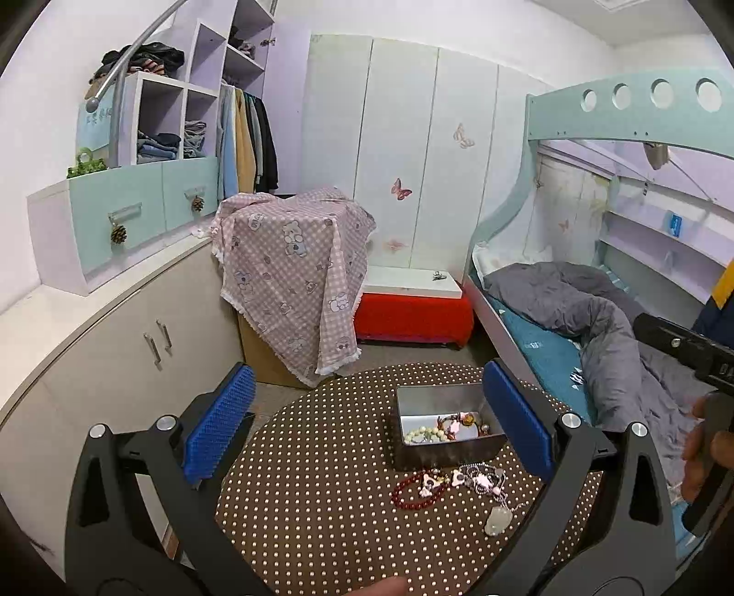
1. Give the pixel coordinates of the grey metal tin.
<445, 405>
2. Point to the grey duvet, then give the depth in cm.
<596, 321>, 90 cm
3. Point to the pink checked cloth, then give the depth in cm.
<293, 271>, 102 cm
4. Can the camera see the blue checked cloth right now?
nope
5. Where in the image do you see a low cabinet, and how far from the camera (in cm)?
<137, 330>, 54 cm
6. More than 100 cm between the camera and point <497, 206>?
yep
